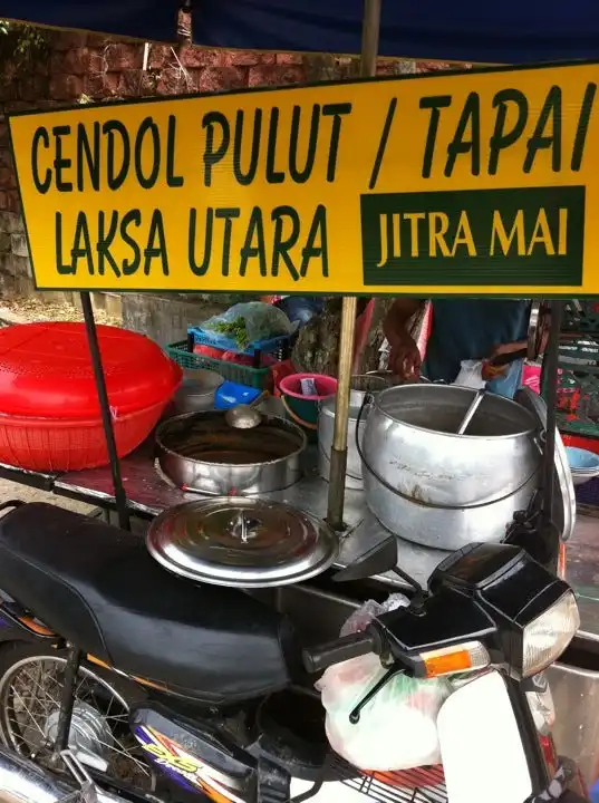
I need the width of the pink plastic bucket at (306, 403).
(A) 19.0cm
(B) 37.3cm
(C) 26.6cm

A

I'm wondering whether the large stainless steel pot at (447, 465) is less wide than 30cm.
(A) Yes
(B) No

B

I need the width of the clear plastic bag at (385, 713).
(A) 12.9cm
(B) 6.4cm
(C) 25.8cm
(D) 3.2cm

C

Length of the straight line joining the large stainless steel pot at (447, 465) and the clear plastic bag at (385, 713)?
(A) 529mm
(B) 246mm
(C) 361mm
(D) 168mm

A

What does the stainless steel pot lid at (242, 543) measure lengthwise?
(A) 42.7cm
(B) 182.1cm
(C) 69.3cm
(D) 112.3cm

A

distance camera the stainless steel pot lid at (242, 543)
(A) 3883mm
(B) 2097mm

B

